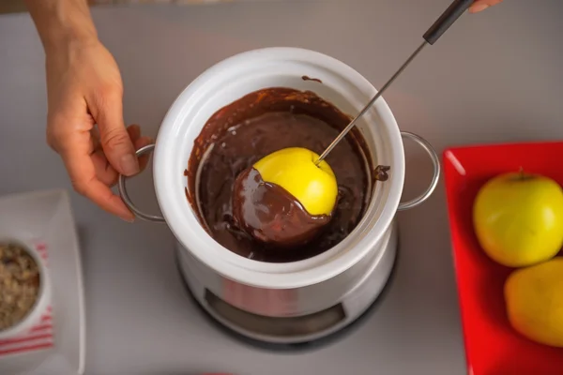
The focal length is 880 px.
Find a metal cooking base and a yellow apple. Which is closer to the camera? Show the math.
Metal cooking base: pixel (300, 344), depth ≈ 69.2 cm
Yellow apple: pixel (301, 178), depth ≈ 61.2 cm
Comparison: 61.2 < 69.2
Answer: yellow apple
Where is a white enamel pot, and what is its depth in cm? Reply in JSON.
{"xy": [249, 82], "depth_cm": 63.8}
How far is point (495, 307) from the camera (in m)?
0.665
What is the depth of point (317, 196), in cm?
61.8
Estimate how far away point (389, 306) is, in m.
0.703
